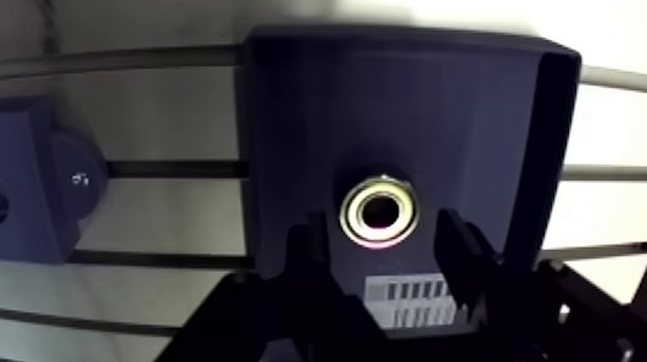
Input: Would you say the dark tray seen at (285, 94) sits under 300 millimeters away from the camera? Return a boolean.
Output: true
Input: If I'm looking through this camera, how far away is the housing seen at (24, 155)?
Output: 164 millimeters
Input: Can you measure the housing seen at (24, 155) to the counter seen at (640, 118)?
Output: 290 millimeters
